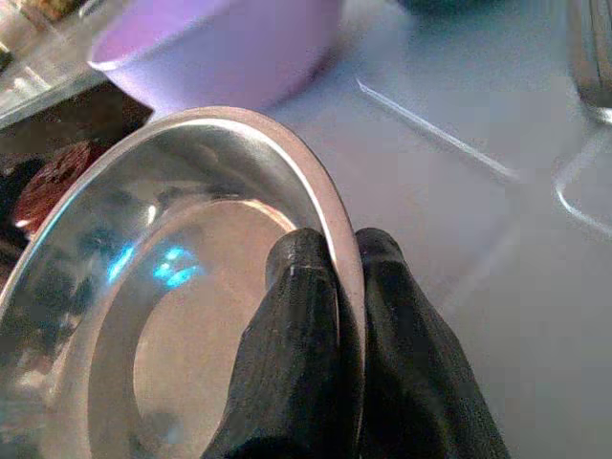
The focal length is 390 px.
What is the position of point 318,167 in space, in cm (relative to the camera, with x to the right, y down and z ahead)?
(0.3, -1.3, 9.3)

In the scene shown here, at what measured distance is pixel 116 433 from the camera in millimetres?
138

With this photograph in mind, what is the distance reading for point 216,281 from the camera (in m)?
0.14

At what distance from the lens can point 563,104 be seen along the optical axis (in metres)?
0.12

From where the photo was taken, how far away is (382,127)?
14.8 centimetres

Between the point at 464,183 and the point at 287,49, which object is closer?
the point at 464,183

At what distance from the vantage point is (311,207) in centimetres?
9.4

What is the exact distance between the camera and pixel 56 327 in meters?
0.16

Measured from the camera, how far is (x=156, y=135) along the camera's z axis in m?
0.14

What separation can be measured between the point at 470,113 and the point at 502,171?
1.15 inches

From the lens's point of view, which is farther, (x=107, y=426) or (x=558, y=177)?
(x=107, y=426)

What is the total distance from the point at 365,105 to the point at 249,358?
0.13 meters

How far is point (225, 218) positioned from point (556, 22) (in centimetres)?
13.8

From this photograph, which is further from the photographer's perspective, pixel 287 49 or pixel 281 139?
pixel 287 49

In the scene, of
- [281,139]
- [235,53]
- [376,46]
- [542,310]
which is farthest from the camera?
[376,46]

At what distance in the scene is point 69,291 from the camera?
16.2 cm

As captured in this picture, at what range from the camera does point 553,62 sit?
0.13 meters

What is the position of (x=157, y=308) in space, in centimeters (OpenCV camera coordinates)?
(-5.9, 3.4, 15.3)

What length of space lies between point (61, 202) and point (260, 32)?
10.6 centimetres

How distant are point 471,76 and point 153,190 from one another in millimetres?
130

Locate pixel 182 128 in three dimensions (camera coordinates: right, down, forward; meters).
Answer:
(-0.043, -0.033, 0.135)

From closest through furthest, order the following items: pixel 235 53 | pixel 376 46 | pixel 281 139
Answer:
1. pixel 281 139
2. pixel 235 53
3. pixel 376 46

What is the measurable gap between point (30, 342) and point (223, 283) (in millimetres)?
87
